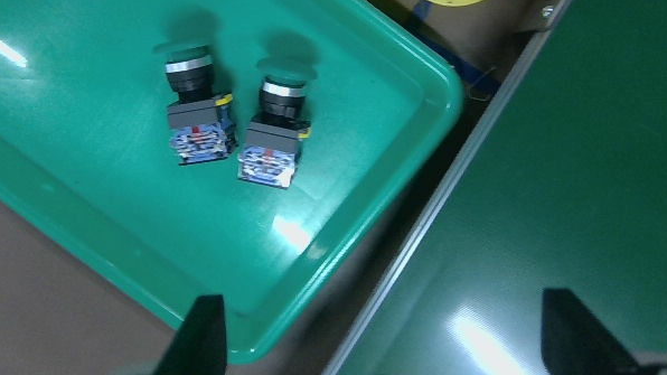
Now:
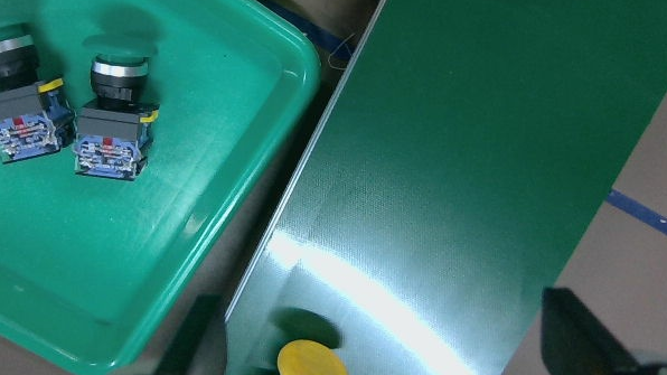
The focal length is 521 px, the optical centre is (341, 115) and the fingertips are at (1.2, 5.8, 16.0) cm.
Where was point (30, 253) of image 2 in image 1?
[186, 246]
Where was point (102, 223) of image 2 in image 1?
[248, 225]
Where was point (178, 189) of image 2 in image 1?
[317, 201]
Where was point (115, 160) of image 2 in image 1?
[273, 170]
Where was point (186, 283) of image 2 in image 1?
[320, 288]
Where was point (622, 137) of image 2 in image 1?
out of view
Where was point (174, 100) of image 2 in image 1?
[323, 119]
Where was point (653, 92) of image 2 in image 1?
out of view
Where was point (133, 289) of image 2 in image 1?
[269, 287]
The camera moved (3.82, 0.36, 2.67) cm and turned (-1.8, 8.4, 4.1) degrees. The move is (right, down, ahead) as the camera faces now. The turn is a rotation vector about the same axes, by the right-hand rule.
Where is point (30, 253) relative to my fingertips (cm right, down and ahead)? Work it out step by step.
In image 1: (186, 246)
Lens distortion: small
Corrected for the turn = (186, 246) rotated by (1.8, -8.4, -4.1) degrees = (110, 250)
Shift in x = 110 - 30 = 80 px
Pixels from centre = 110 - 341 = -231 px
Depth = (focal length * move right - pixels from centre * move ahead) / shift = (521 * 3.82 - (-231) * 2.67) / 80 = (1990.22 - (-616.77)) / 80 = 2606.99 / 80 = 32.6 cm
Right of the camera = (x - centre x) * depth / focal length = (30 - 341) * 32.6 / 521 = -19.5 cm
Down from the camera = (y - centre y) * depth / focal length = (253 - 115) * 32.6 / 521 = 8.6 cm
Offset = (right, down, depth) - fingertips = (-19.5, 8.6, 32.6) - (1.2, 5.8, 16.0) = (-20.7, 2.8, 16.6) cm
Would the fingertips close on that exact spot? no
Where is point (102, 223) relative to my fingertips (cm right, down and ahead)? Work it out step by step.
In image 1: (248, 225)
Lens distortion: small
Corrected for the turn = (248, 225) rotated by (1.8, -8.4, -4.1) degrees = (175, 221)
Shift in x = 175 - 102 = 73 px
Pixels from centre = 175 - 341 = -166 px
Depth = (focal length * move right - pixels from centre * move ahead) / shift = (521 * 3.82 - (-166) * 2.67) / 73 = (1990.22 - (-443.22)) / 73 = 2433.44 / 73 = 33.3 cm
Right of the camera = (x - centre x) * depth / focal length = (102 - 341) * 33.3 / 521 = -15.3 cm
Down from the camera = (y - centre y) * depth / focal length = (223 - 115) * 33.3 / 521 = 6.9 cm
Offset = (right, down, depth) - fingertips = (-15.3, 6.9, 33.3) - (1.2, 5.8, 16.0) = (-16.5, 1.1, 17.3) cm
Would the fingertips close on that exact spot? no
